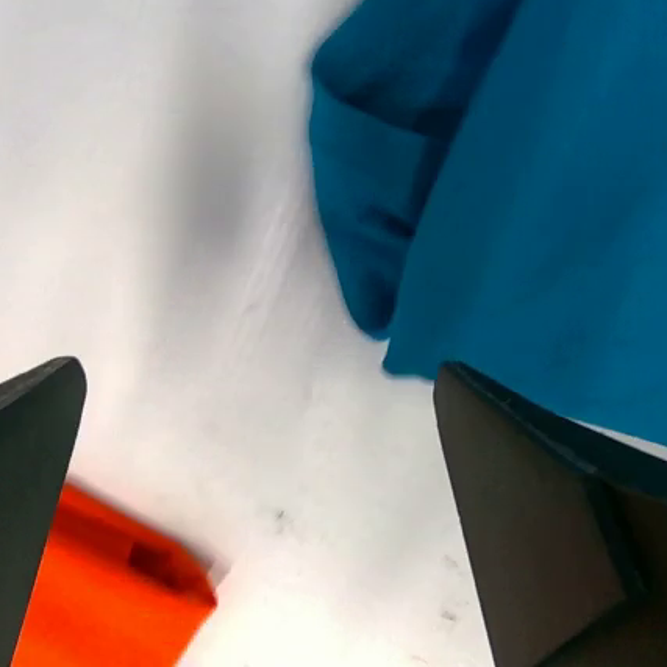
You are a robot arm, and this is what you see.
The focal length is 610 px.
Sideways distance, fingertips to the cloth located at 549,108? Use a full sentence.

Taken left-right from the claw, the cloth located at 549,108 is located 8.2 centimeters to the right.

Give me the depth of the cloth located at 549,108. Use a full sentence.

The distance between the lens and the cloth located at 549,108 is 17.4 centimeters.

